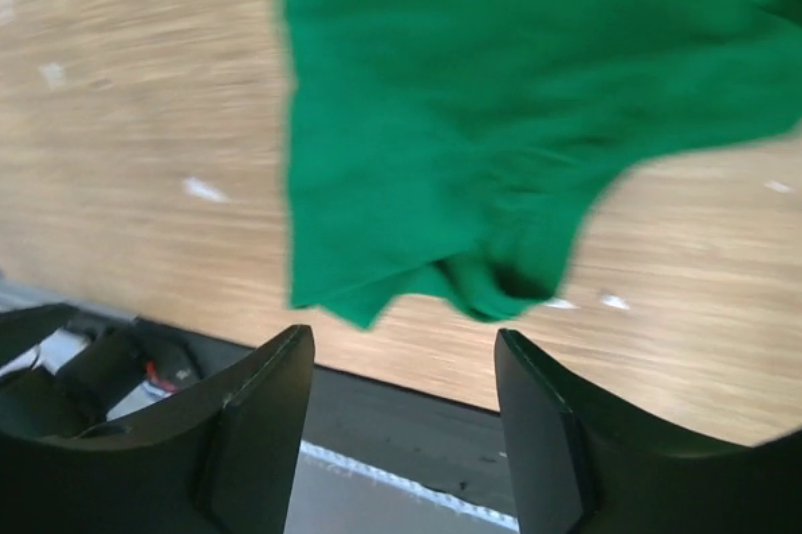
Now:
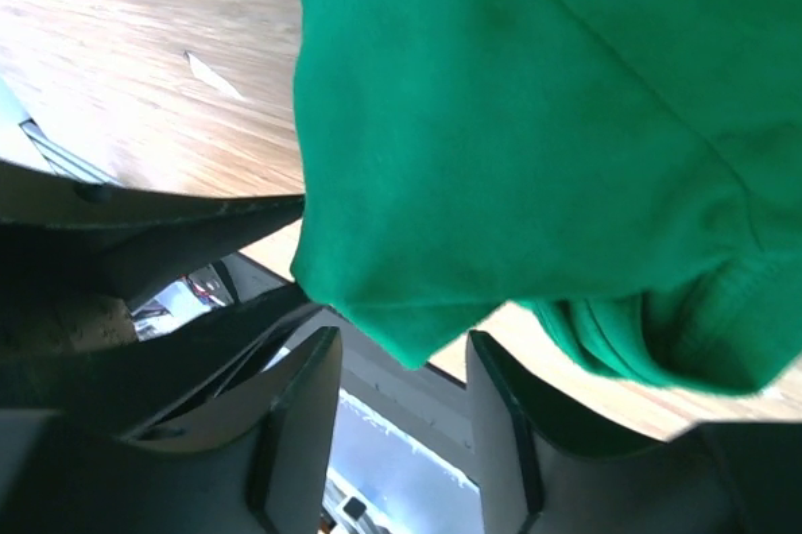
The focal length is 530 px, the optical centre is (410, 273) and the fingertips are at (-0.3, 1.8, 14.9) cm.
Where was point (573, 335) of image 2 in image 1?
[463, 298]
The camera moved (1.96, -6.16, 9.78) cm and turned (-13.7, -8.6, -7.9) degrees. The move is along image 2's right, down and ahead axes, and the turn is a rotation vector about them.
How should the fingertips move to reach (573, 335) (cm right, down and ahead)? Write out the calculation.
Match in image 1: (463, 298)
Lens distortion: small
Without the rotation = (463, 298) rotated by (13.7, 8.6, 7.9) degrees = (552, 182)
Disparity in y = 182 - 335 = -153 px
Pixels from centre = 182 - 273 = -91 px
Depth = (focal length · move down - pixels from centre · move ahead) / disparity = (530 · (-6.16) - (-91) · 9.78) / (-153) = (-3264.8 - (-889.98)) / (-153) = -2374.82 / (-153) = 15.5 cm
Right of the camera = (x - centre x) · depth / focal length = (573 - 410) · 15.5 / 530 = 4.8 cm
Down from the camera = (y - centre y) · depth / focal length = (335 - 273) · 15.5 / 530 = 1.8 cm
From the fingertips = (right, down, depth) - fingertips = (4.8, 1.8, 15.5) - (-0.3, 1.8, 14.9) = (5.1, 0.0, 0.6) cm
Between the fingers? no
